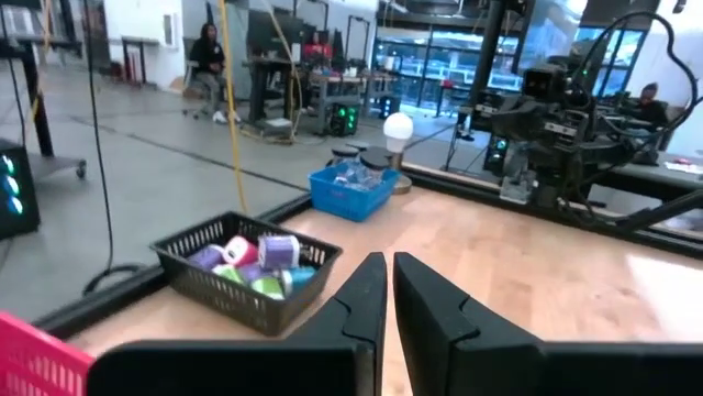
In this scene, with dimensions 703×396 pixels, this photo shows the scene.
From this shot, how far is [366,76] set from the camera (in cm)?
443.5

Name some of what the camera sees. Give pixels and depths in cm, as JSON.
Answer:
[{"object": "table", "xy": [472, 264], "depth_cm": 48.6}]

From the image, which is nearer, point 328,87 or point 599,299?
point 599,299

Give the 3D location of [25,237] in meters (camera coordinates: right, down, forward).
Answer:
(-1.654, 0.174, 1.775)

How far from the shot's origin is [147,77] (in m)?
5.675

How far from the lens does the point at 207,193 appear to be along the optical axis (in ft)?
8.352

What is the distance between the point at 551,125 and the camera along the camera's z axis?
52.8 cm

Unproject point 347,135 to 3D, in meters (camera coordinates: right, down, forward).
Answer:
(-0.084, -0.843, 4.520)

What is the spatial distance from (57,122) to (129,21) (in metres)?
2.502

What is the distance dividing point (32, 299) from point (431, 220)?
64.52 inches

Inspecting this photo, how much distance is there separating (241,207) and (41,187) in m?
1.298

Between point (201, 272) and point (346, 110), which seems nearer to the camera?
point (201, 272)

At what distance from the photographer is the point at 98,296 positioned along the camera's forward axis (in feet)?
1.032

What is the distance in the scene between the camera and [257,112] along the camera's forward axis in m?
4.199

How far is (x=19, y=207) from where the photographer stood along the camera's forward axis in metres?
1.820

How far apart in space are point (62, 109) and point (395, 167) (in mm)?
4785

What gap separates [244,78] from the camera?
14.216ft

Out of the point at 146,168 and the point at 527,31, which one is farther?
the point at 146,168
